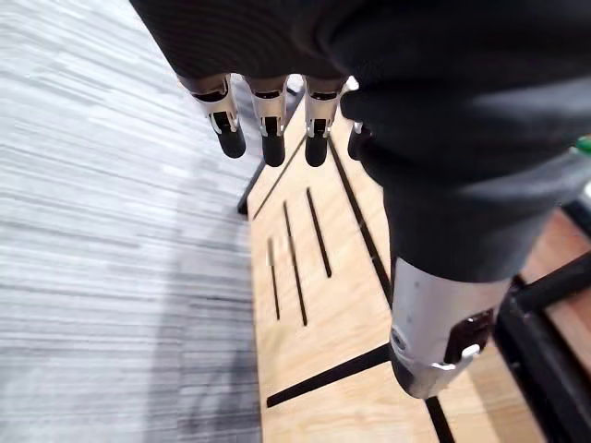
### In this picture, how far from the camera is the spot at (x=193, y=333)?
Looks like 82 centimetres.

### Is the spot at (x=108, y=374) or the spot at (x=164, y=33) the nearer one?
That's the spot at (x=164, y=33).

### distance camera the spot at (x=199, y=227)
Roughly 103 centimetres from the viewpoint.

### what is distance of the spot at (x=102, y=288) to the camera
Maybe 75 centimetres.

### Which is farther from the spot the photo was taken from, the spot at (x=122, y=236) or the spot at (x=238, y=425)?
My answer is the spot at (x=122, y=236).

